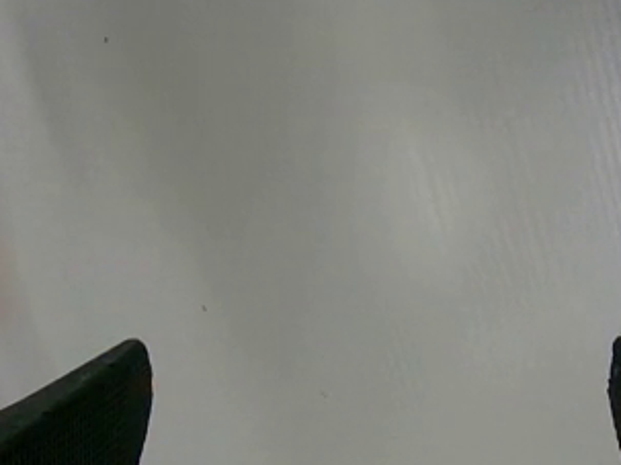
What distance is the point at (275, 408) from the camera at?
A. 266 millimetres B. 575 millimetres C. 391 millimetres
C
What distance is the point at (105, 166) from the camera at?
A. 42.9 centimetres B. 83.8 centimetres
A
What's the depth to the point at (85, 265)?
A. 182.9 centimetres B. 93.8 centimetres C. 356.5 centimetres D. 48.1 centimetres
D
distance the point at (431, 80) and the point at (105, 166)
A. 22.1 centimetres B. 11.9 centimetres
A
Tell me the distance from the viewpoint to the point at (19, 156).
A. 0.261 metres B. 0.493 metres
B
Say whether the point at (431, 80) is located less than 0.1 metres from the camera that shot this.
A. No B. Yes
A
